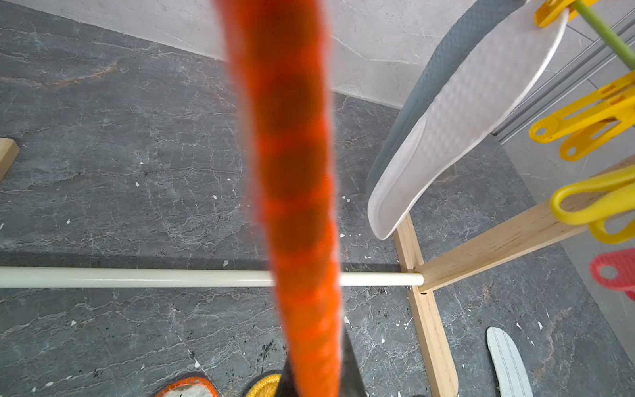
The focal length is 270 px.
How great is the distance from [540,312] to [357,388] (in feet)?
1.553

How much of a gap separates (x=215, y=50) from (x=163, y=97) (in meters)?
0.125

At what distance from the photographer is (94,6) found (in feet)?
1.113

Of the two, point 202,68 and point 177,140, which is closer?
point 177,140

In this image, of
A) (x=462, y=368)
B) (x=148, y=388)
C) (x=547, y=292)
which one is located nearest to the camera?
(x=148, y=388)

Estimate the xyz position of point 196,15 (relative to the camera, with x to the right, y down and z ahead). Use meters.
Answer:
(-0.170, -0.242, 0.366)

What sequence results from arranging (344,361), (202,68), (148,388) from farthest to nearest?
1. (202,68)
2. (148,388)
3. (344,361)

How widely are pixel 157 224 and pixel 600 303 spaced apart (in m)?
0.715

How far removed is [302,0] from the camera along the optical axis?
43 mm

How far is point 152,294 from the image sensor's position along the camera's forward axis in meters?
0.230

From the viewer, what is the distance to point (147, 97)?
0.318 metres

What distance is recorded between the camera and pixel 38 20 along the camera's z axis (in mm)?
310

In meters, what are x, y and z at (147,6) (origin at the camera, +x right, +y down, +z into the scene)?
(-0.228, -0.242, 0.349)

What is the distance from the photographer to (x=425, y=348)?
0.291 meters

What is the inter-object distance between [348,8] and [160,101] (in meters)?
0.297

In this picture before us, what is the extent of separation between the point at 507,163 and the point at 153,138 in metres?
0.681

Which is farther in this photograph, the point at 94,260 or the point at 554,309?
the point at 554,309

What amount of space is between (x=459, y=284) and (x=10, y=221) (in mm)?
470

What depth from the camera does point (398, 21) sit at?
423 mm

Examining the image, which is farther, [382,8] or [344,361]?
[382,8]

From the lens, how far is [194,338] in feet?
0.742

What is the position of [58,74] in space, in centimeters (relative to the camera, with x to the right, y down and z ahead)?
(-28.5, -12.8, 28.9)

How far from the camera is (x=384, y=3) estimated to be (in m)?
0.397
